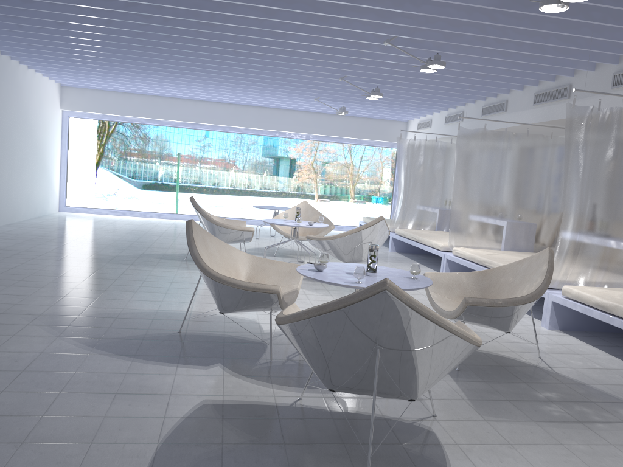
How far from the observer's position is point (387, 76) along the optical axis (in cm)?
711

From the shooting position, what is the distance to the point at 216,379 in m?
2.82

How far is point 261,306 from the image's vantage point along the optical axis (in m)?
3.17

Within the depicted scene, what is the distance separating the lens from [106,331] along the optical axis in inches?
136

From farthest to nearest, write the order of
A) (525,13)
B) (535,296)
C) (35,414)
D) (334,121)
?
(334,121), (525,13), (535,296), (35,414)

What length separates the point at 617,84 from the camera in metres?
5.31

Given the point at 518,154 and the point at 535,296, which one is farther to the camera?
the point at 518,154

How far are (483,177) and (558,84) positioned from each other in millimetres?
1351

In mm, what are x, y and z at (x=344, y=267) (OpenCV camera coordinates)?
(209, 220, 3458)

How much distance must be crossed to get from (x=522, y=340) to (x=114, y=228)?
677 centimetres

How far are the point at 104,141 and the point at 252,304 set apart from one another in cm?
1047

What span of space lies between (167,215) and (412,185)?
17.0 ft

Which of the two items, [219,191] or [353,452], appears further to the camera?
[219,191]

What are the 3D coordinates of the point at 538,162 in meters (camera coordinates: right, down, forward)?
(2.84, -0.89, 6.74)

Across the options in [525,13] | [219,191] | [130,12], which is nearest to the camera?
[525,13]

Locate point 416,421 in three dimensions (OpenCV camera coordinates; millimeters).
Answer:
(490, 879, 2517)

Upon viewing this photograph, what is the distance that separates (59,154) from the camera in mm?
10619

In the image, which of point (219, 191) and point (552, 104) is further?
point (219, 191)

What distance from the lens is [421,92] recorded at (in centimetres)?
792

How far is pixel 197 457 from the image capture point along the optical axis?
2045mm

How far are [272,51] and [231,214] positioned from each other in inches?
281

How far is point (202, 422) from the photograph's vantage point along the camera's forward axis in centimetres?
233

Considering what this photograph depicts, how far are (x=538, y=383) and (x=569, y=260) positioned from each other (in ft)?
5.50
